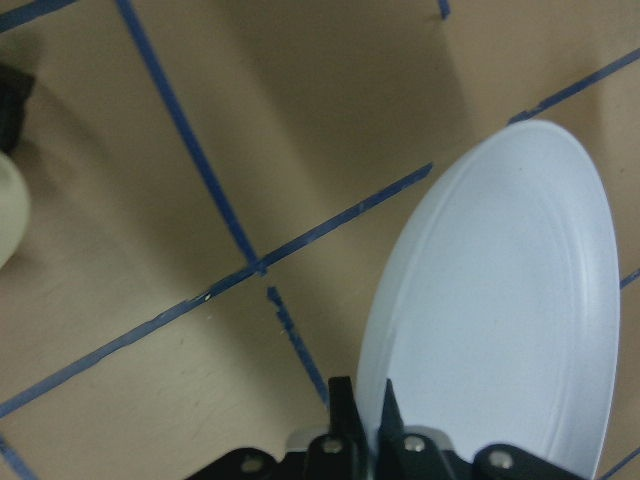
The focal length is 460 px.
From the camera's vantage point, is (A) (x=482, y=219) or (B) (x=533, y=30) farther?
(B) (x=533, y=30)

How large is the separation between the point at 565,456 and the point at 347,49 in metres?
0.327

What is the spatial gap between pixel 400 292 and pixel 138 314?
0.918 feet

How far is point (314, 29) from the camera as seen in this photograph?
377 mm

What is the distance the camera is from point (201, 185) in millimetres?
375

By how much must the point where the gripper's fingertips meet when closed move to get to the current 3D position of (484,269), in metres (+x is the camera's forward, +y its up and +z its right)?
(0.070, 0.044, 0.068)

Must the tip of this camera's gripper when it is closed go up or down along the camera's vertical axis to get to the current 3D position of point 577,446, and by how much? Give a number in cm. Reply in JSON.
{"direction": "down", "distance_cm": 4.9}

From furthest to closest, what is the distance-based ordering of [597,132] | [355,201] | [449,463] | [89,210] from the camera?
[597,132] > [355,201] > [89,210] > [449,463]

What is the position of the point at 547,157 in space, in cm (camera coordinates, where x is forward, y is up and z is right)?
(23.2, 4.2, 11.2)

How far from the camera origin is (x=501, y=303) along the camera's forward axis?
239 millimetres

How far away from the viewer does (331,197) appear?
1.346 feet

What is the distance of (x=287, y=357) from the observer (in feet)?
1.409

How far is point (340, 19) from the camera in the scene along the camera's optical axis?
0.382 meters

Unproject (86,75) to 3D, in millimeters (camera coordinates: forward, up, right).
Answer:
(334, 120, -170)

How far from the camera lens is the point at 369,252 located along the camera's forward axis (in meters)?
0.433

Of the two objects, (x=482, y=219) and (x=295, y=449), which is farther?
(x=482, y=219)

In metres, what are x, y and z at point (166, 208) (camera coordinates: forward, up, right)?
(0.370, 0.027, -0.124)

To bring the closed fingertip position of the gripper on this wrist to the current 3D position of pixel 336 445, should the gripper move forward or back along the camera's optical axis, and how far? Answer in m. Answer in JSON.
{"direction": "back", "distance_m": 0.047}

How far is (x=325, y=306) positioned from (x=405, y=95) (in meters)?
0.204

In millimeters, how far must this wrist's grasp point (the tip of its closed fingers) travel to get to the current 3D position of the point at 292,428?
313

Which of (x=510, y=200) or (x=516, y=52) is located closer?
(x=510, y=200)

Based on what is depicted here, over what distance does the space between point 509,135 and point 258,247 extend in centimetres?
23.9

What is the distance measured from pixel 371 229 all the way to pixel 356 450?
322 mm

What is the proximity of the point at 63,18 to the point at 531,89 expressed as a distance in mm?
404

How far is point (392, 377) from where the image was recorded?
218 millimetres

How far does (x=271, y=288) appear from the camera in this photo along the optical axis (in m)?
0.411

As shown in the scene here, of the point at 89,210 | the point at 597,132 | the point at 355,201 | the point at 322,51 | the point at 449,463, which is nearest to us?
the point at 449,463
